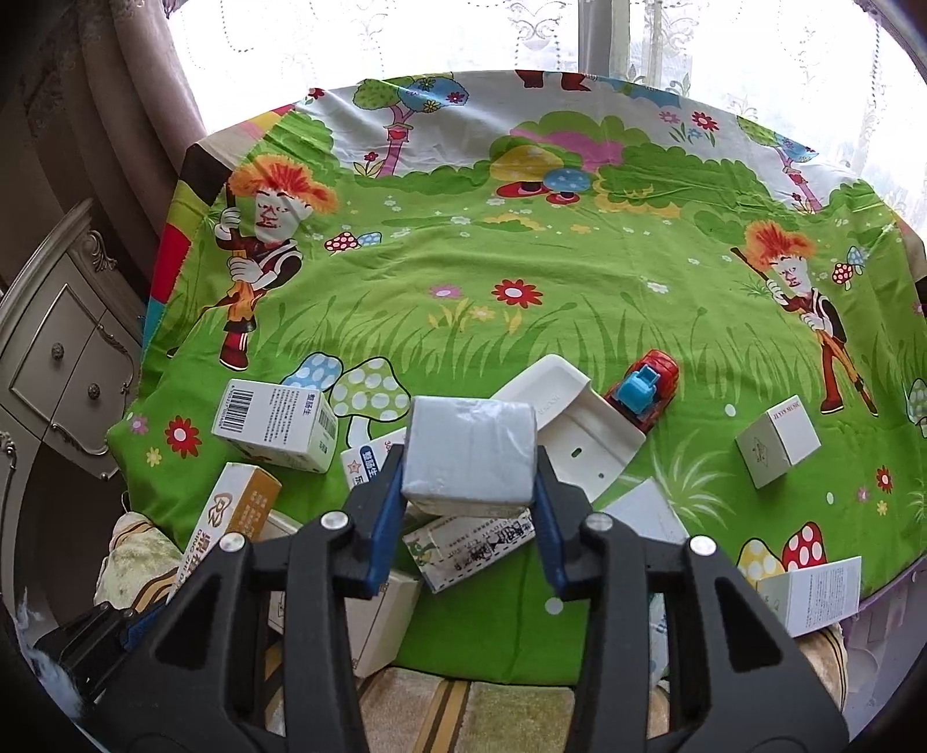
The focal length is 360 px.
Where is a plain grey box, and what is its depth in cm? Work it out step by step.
Pixel: (471, 453)
Endpoints: (405, 454), (535, 461)
Apparent size = √((535 − 405)² + (461 − 454)²) = 130 px
Physical size ≈ 4.0 cm
Distance from the camera = focal length × physical size / apparent size = 360 × 4.0 / 130 = 11.1 cm
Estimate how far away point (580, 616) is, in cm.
14.5
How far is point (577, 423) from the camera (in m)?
0.210
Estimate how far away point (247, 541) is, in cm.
6.4
